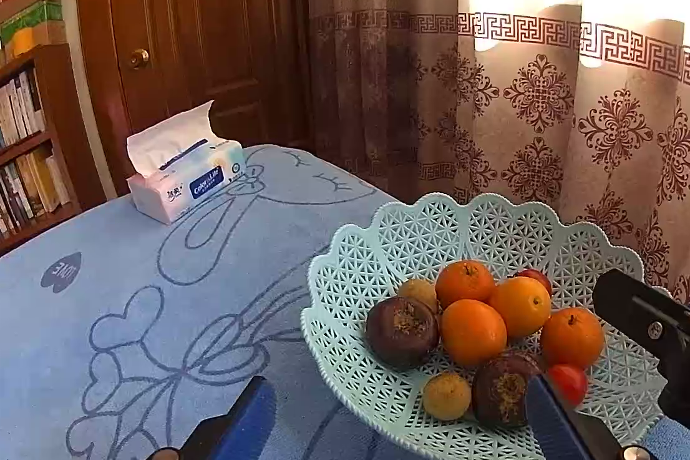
Q1. Should a person facing the camera turn left to look at the tissue box at (x=194, y=175)?
(A) yes (B) no
A1. B

Q2. True or false: the tissue box at (x=194, y=175) is not larger than the tan-brown round fruit at (x=447, y=392) in real life?
(A) false (B) true
A2. A

